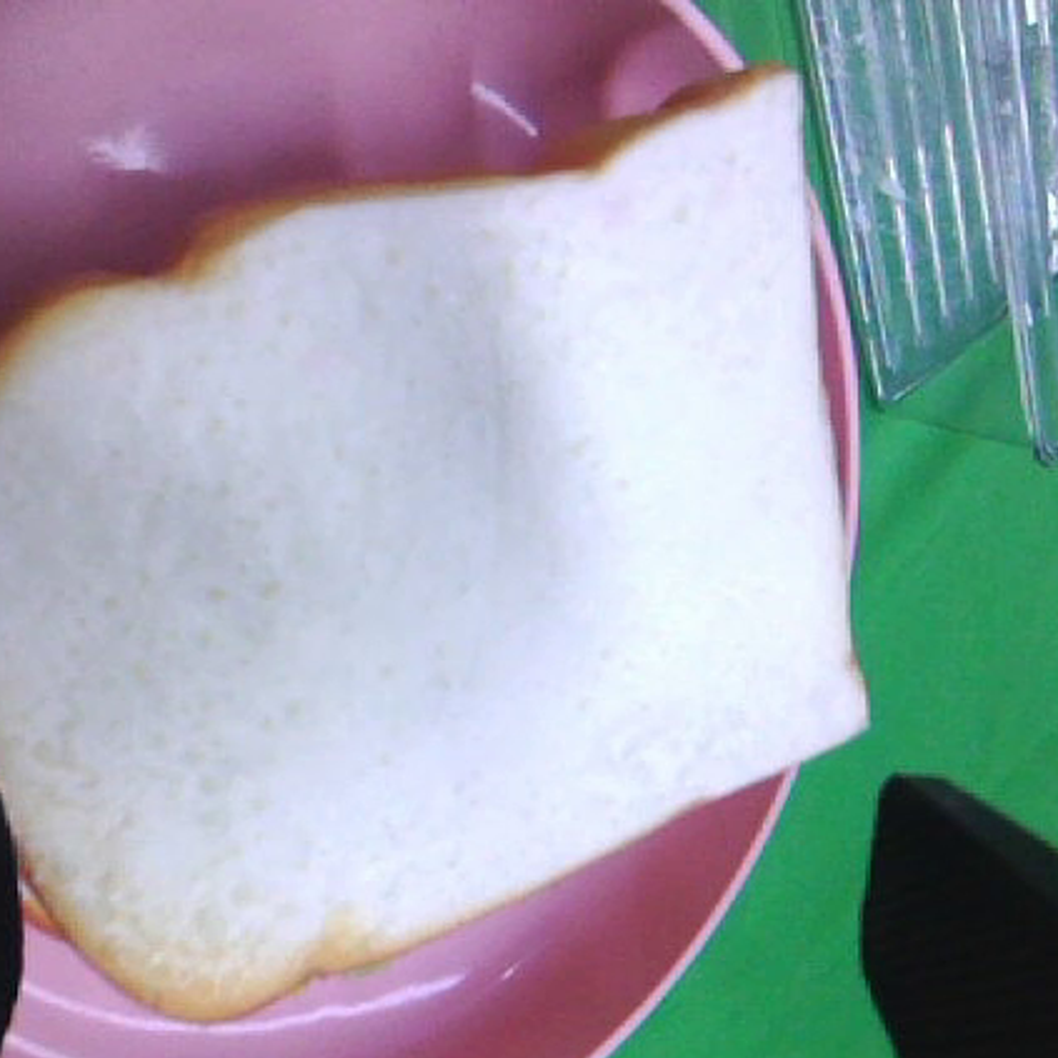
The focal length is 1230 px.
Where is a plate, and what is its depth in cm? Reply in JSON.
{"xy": [8, 148], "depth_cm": 15.9}
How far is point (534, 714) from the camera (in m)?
0.170
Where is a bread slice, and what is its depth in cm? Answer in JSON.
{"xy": [386, 556], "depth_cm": 15.5}
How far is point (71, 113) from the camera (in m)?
0.163
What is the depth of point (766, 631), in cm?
18.6
